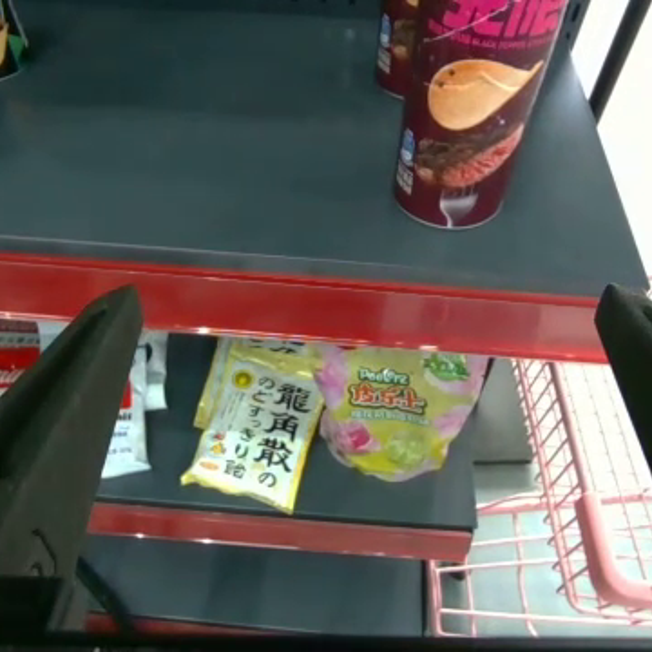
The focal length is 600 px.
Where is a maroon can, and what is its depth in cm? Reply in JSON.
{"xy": [486, 42], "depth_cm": 25.7}
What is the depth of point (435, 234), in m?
0.338
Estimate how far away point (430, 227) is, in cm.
34.3
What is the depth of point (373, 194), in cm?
36.0
